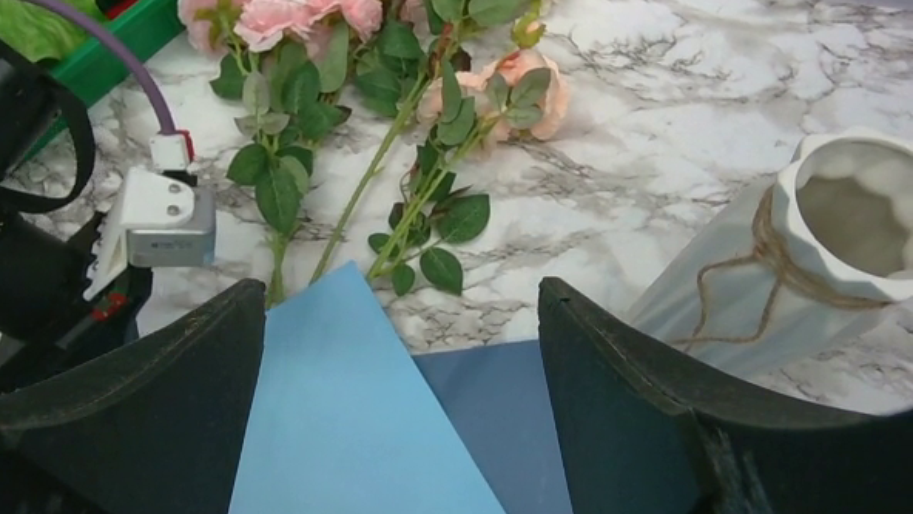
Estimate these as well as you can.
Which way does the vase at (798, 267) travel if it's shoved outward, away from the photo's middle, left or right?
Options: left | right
right
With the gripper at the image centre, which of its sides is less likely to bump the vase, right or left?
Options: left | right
left
